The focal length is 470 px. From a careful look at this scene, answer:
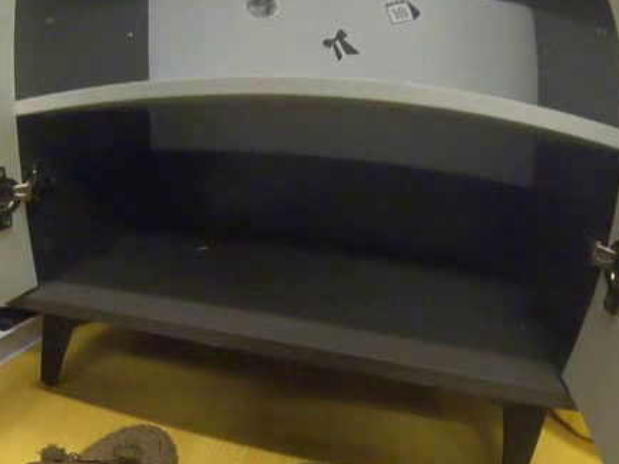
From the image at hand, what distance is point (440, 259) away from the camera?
1.846ft

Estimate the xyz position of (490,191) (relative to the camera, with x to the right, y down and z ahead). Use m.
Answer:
(0.231, -0.071, 0.555)

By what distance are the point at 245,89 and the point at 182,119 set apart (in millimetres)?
306

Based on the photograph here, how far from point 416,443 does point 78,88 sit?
535 mm

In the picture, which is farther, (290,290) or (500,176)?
(500,176)

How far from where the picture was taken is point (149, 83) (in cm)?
31.5

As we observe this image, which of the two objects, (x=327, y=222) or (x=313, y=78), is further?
(x=327, y=222)

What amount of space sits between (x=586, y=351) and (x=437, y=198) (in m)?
0.336

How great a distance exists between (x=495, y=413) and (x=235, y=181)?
1.465 ft

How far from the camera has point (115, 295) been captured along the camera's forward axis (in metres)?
0.365

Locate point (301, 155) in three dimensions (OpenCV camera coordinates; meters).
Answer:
(-0.006, -0.112, 0.586)

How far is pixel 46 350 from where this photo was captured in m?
0.376

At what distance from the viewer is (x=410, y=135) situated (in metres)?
0.559

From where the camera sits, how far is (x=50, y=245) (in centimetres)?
39.1

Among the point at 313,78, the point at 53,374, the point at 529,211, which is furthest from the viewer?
the point at 529,211

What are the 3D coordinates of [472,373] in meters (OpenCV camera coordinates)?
(0.115, 0.099, 0.286)

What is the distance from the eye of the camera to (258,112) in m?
0.577

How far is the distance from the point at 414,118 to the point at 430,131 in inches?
1.01

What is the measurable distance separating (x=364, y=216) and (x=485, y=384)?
343 mm

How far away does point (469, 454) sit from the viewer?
35.6 centimetres

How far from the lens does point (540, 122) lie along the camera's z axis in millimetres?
252

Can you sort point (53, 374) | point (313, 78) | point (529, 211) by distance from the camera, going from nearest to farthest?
point (313, 78) < point (53, 374) < point (529, 211)

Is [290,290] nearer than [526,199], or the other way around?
[290,290]
